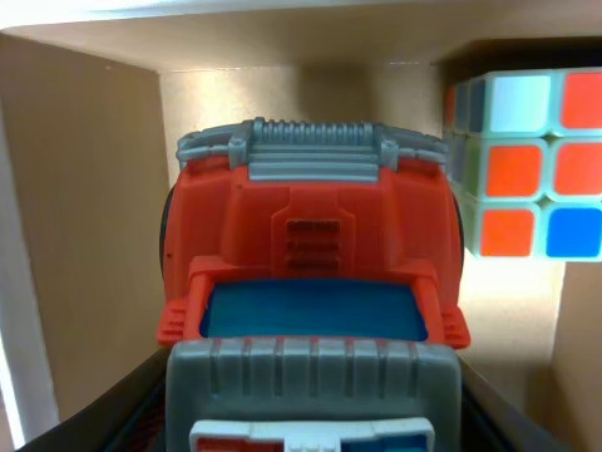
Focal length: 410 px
- In this picture, how far from the camera is point (x=418, y=19), in inches?
- 3.9 inches
- what is distance of point (x=252, y=32) to the camera
(Unit: inches)
- 4.2 inches
- How far into the scene is point (x=310, y=314), counting from the camera, in inches?
- 2.8 inches
- please estimate depth for point (x=430, y=89)
(Unit: inches)
- 6.6 inches
- What's the camera's distance to point (x=260, y=325), in inches?
- 2.8 inches
- From this vantage point, how far off is point (x=190, y=199), in inches?
- 3.1 inches
- Give me the direct distance from point (x=310, y=314) to point (x=430, y=89). (Unit: inches)
- 5.1 inches
